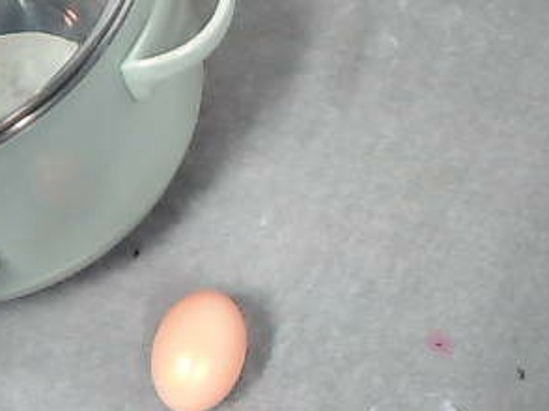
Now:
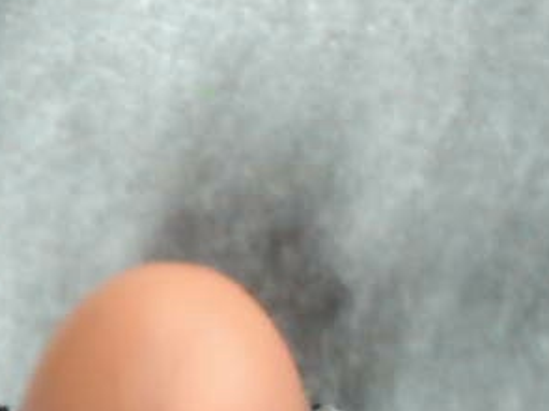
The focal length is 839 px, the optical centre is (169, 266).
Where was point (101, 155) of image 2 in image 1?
[205, 276]
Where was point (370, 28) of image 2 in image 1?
[296, 242]
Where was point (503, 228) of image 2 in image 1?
[336, 303]
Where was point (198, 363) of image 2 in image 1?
[233, 309]
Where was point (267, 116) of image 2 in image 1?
[261, 266]
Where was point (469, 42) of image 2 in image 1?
[327, 247]
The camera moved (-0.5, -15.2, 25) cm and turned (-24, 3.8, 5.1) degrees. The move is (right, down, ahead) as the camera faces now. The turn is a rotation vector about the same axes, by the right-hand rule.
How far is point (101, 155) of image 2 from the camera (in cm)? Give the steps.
Match in image 1: (205, 276)
Lens distortion: small
Without the rotation = (205, 276) rotated by (24, -3.8, -5.1) degrees = (133, -96)
Parallax in y = -96 - 155 = -251 px
Pixels from centre = -96 - 266 = -362 px
Depth = (focal length * move down - pixels from centre * move ahead) / parallax = (839 * (-15.2) - (-362) * 25) / (-251) = (-12752.8 - (-9050)) / (-251) = -3702.8 / (-251) = 14.8 cm
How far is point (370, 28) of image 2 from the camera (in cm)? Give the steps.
Match in image 1: (296, 242)
Lens distortion: small
Without the rotation = (296, 242) rotated by (24, -3.8, -5.1) degrees = (230, -145)
Parallax in y = -145 - 28 = -173 px
Pixels from centre = -145 - 266 = -411 px
Depth = (focal length * move down - pixels from centre * move ahead) / parallax = (839 * (-15.2) - (-411) * 25) / (-173) = (-12752.8 - (-10275)) / (-173) = -2477.8 / (-173) = 14.3 cm
